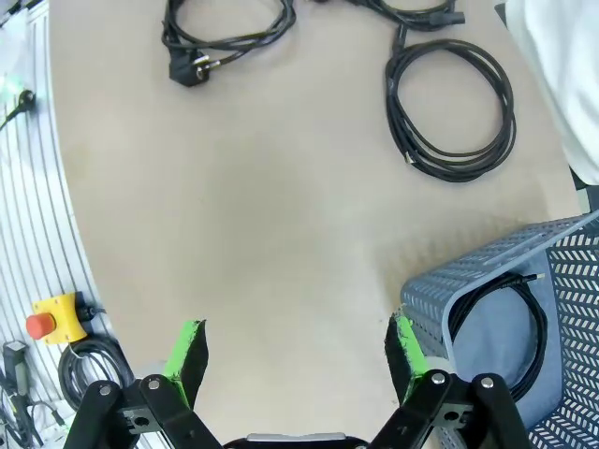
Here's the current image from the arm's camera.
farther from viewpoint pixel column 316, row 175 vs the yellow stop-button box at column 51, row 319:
The yellow stop-button box at column 51, row 319.
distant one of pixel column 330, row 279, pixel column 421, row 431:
Pixel column 330, row 279.
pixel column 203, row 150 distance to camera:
33.2 centimeters.
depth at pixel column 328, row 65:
33.5 centimeters.
